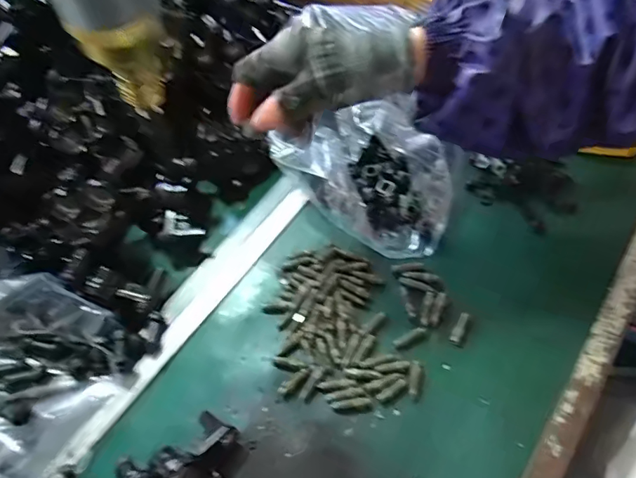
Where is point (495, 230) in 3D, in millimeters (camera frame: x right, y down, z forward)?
(160, -8, 442)

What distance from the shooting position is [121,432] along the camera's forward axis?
0.37 m

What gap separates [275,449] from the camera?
14.12 inches

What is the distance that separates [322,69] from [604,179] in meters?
0.31

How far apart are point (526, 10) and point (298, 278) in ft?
0.86

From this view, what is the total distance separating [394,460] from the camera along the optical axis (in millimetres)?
346

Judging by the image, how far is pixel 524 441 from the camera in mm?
342

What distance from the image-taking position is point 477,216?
44.6 cm

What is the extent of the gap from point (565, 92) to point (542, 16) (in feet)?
0.16

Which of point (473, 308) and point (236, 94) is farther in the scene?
point (473, 308)

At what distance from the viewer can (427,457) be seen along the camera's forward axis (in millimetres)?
345

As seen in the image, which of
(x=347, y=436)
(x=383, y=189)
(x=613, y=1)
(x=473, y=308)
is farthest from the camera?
(x=383, y=189)

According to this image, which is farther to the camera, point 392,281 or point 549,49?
point 392,281

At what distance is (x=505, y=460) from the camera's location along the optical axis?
1.106 ft

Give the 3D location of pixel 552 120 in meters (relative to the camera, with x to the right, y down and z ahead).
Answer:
(0.159, -0.080, 0.333)

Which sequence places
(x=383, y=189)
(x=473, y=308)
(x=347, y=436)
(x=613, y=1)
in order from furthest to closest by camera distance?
(x=383, y=189)
(x=473, y=308)
(x=347, y=436)
(x=613, y=1)

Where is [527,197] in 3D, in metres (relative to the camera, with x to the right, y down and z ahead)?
(0.192, -0.038, 0.450)

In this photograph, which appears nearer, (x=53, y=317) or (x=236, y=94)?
(x=236, y=94)

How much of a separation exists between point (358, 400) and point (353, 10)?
15.26 inches

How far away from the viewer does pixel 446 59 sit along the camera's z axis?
31.4 centimetres

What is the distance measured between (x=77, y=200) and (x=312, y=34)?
27.6 centimetres

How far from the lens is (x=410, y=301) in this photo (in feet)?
1.33
